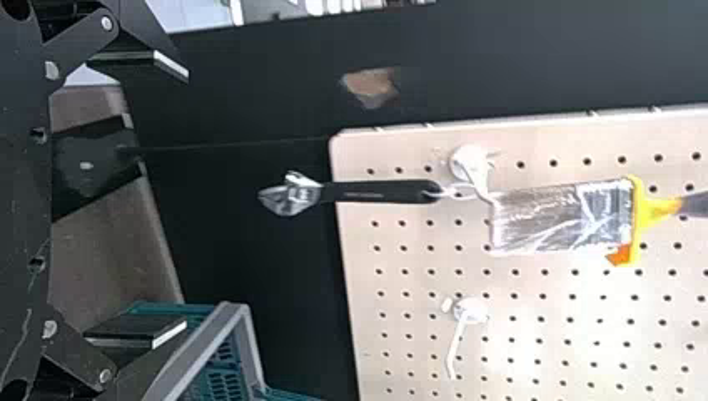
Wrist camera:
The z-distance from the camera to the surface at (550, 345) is 0.40 m.
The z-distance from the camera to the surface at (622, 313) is 0.37 m.
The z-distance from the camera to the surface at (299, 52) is 0.40 m.
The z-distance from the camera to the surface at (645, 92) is 0.36 m.
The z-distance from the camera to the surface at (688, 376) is 0.38 m.
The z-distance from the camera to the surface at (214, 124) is 0.45 m.
